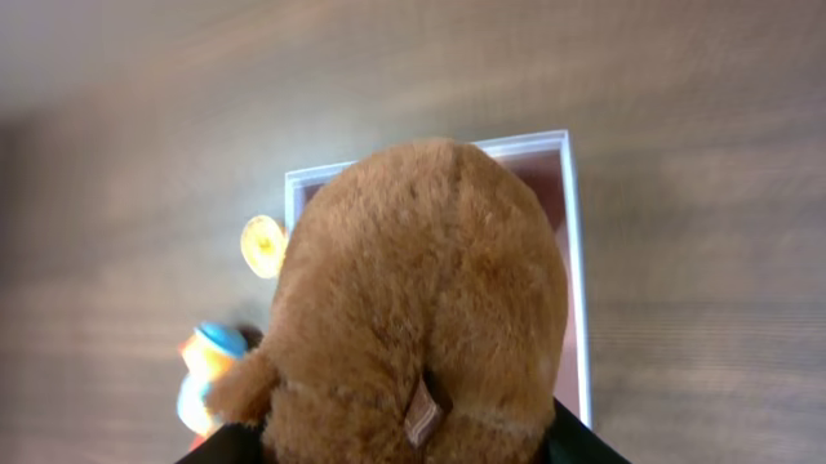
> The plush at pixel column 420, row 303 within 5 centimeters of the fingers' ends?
yes
